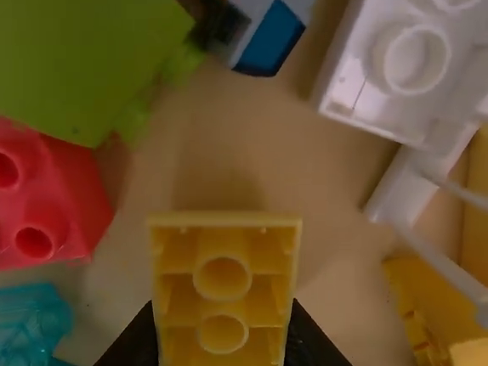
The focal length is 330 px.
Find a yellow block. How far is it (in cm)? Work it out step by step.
Pixel: (226, 266)
Opposite edges: (154, 298), (292, 298)
Size in pixels = 292 − 154 = 138 px
True size ≈ 3.2 cm
Distance from the camera = focal length × true size / size in pixels = 330 × 3.2 / 138 = 7.7 cm
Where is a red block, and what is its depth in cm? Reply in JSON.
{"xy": [25, 200], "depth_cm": 6.8}
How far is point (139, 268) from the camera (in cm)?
10.0
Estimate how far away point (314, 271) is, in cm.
10.2
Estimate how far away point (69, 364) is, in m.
0.115
